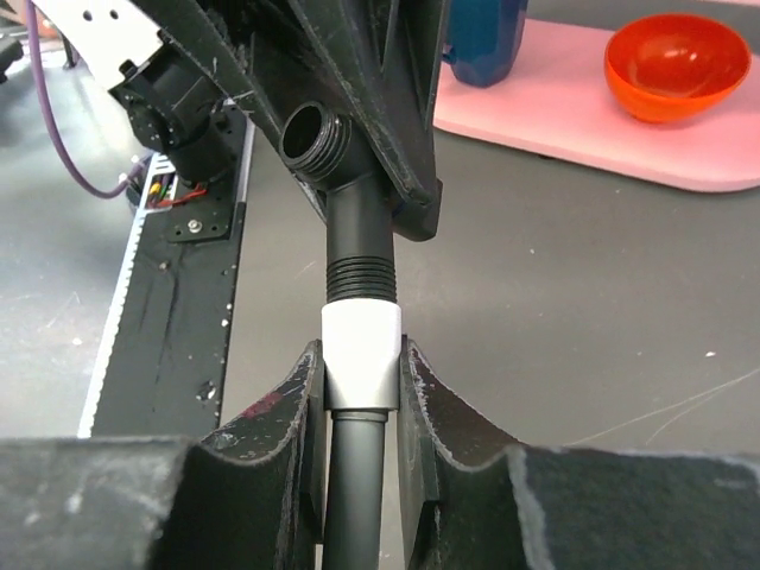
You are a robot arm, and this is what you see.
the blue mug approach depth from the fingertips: 14.9 inches
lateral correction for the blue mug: right
